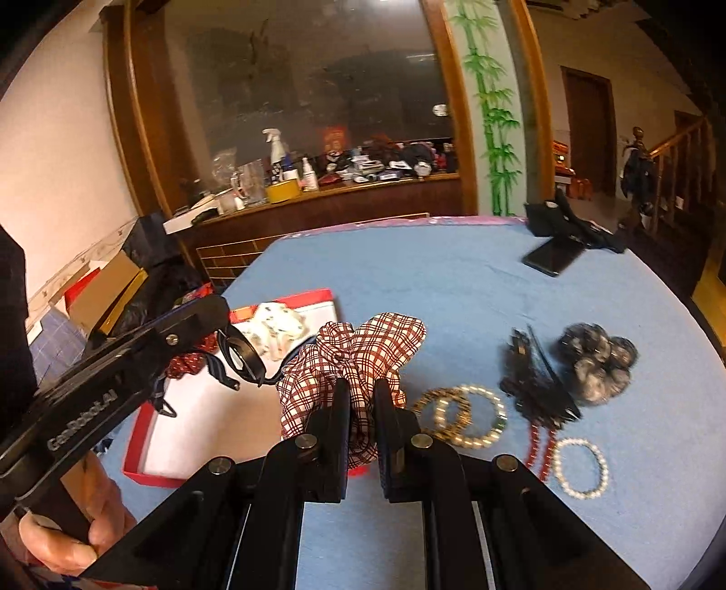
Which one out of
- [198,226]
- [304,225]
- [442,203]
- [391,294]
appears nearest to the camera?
[391,294]

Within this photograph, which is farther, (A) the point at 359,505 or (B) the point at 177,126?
(B) the point at 177,126

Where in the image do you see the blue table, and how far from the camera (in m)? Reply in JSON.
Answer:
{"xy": [454, 282], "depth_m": 0.406}

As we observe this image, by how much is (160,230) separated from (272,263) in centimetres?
91.1

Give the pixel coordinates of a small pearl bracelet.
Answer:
[580,468]

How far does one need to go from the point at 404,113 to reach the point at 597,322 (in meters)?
0.799

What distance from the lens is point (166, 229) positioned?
100.8cm

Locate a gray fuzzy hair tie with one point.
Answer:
(595, 363)

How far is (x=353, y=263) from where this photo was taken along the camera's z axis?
512 mm

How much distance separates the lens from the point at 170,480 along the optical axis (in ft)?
0.627

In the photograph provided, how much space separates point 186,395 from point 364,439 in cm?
30.2

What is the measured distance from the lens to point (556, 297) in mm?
328

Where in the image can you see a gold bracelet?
[442, 415]

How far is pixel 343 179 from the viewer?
84.4 cm

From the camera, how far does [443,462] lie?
0.218ft

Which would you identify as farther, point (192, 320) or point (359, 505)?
point (359, 505)

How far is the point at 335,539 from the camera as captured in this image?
161 millimetres

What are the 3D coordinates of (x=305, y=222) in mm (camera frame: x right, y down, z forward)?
(-166, -289, 843)

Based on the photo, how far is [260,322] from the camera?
335 mm

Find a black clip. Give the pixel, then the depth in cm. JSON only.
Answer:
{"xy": [535, 381], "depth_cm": 20.2}

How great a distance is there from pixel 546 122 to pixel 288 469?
2.946 feet

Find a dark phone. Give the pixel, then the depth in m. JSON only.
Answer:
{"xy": [551, 257], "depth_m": 0.402}

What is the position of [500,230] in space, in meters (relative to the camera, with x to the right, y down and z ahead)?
(0.310, -0.179, 0.531)
